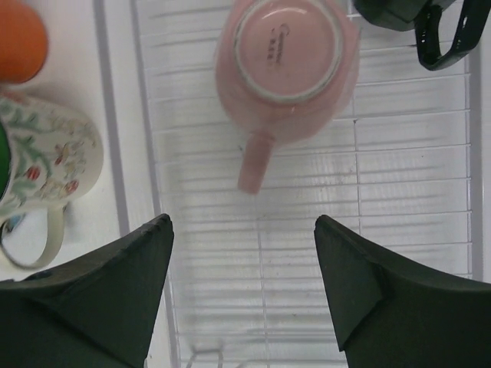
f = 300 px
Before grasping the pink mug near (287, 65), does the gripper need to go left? No
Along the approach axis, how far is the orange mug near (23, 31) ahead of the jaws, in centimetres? 19.6 centimetres
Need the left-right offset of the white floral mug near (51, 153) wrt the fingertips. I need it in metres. Left: 0.152 metres
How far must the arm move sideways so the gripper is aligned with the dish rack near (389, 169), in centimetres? Right: 13.6 centimetres
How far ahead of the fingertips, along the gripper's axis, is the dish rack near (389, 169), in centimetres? 11.0 centimetres
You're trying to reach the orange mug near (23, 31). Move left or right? Left
